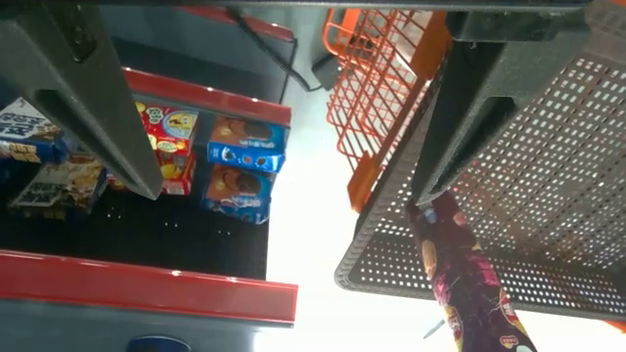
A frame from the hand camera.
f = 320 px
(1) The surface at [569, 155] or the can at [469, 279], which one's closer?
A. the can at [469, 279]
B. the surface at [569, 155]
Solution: A. the can at [469, 279]
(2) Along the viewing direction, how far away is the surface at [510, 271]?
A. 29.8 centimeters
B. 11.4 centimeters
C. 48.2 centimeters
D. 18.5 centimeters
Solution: C. 48.2 centimeters
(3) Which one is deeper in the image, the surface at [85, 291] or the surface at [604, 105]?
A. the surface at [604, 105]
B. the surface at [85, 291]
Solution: A. the surface at [604, 105]
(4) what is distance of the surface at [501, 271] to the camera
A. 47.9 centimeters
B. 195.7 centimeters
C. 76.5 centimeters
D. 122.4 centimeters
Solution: A. 47.9 centimeters
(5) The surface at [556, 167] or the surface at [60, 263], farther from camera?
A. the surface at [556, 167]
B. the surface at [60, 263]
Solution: A. the surface at [556, 167]
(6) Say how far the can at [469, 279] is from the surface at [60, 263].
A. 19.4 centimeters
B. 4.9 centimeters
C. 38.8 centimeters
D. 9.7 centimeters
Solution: C. 38.8 centimeters
